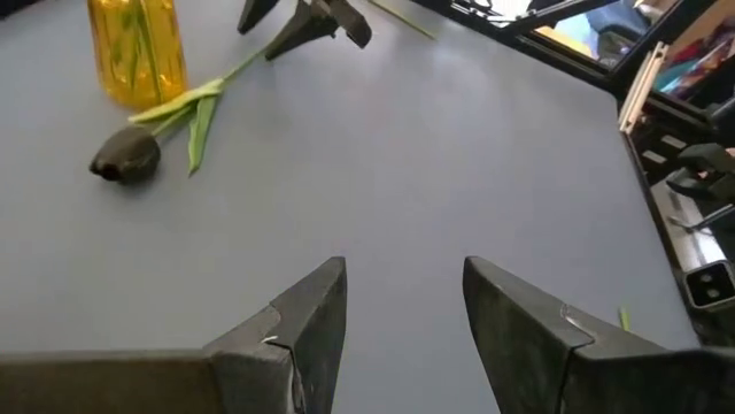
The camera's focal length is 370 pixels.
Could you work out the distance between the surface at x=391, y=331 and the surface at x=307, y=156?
I'd say 17.3 centimeters.
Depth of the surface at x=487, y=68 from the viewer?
About 56.8 centimeters.
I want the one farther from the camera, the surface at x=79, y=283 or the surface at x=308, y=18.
The surface at x=308, y=18 is farther.
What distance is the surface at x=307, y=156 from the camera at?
Its depth is about 34.6 centimeters.
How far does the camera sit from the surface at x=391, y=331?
Maybe 27.6 centimeters.
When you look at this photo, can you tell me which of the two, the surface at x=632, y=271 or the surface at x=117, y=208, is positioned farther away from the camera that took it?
The surface at x=632, y=271 is further away.
